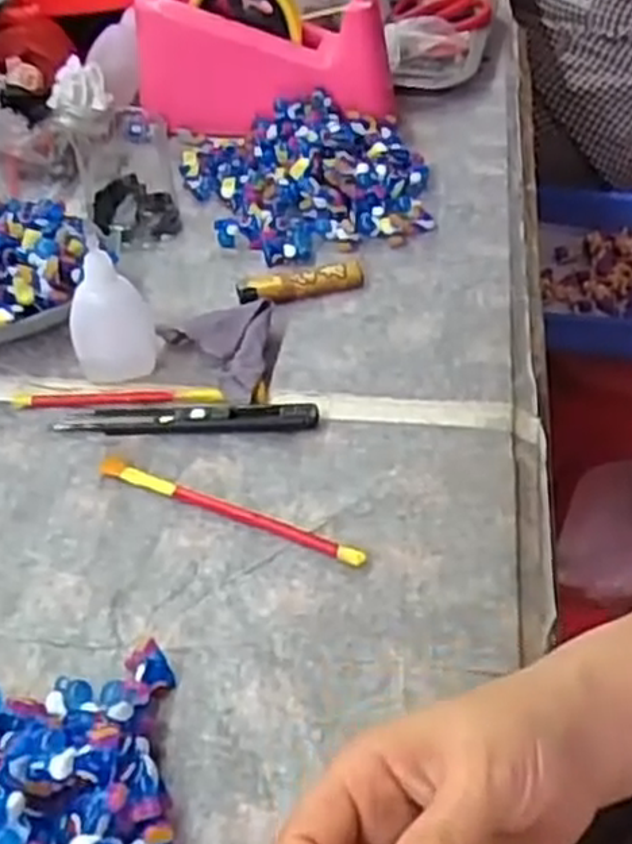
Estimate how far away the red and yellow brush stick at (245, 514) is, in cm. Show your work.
Opposite edges: (100, 463), (367, 561)
Actual size ≈ 13.9 cm
Size in the image = sqrt((367 - 100)^2 + (561 - 463)^2) = 284 px
Focal length ≈ 930 px
Depth = focal length * actual size / size in the image = 930 * 13.9 / 284 = 45.5 cm
